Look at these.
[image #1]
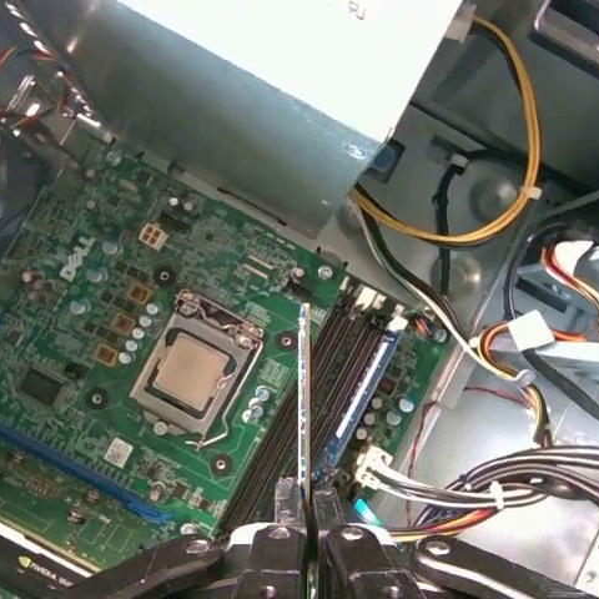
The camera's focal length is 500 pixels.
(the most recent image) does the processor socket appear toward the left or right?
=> Left
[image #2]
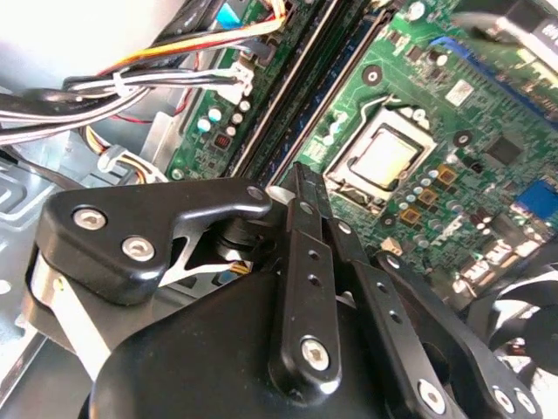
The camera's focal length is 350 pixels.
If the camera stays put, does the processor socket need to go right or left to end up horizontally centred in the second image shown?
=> Left
